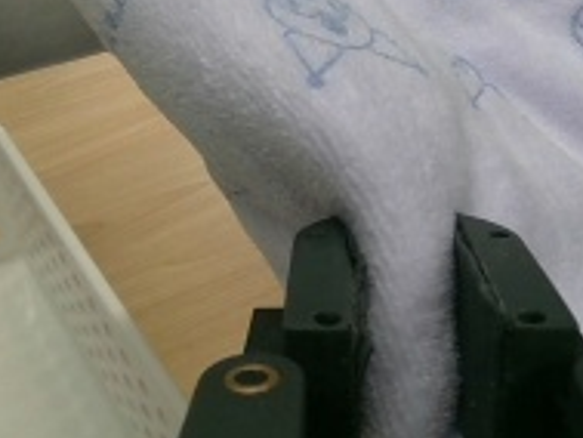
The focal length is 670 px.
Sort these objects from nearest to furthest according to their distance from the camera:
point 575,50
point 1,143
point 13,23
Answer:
point 575,50
point 1,143
point 13,23

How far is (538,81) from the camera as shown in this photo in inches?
6.10

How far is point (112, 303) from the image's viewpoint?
0.811 ft

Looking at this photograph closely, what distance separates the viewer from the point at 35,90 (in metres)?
0.500

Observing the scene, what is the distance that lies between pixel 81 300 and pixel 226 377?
0.731 ft

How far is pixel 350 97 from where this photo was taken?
3.81 inches

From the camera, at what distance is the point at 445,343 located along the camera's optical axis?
0.305 ft

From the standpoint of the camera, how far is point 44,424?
0.298 m

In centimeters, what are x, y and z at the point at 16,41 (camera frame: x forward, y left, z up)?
(169.1, 67.3, 43.7)

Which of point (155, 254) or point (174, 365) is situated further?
point (155, 254)

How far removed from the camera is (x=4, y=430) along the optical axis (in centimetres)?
29.5

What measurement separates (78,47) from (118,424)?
1.549 metres

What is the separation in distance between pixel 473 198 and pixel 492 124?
1.23 inches

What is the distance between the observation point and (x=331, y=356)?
0.075 metres

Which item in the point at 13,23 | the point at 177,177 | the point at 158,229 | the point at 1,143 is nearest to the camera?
the point at 1,143

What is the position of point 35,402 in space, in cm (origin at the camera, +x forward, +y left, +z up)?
(30.5, 11.5, -8.3)

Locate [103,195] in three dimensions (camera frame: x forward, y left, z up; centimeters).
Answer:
(41.5, 11.4, 1.4)

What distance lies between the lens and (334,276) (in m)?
0.086

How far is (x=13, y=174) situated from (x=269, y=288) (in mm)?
139

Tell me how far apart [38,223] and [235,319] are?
10.7 centimetres

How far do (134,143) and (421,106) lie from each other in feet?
1.237

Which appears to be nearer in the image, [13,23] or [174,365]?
[174,365]
